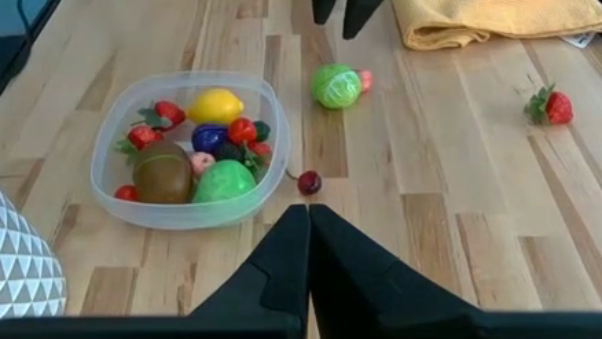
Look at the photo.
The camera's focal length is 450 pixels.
point <587, 150> or point <384, 4> in front: Point <587, 150>.
distance point <235, 250> to point <536, 258>: 0.241 m.
estimated depth of point <235, 250>: 0.373 m.
point <536, 258> depth estimate: 0.369 m.
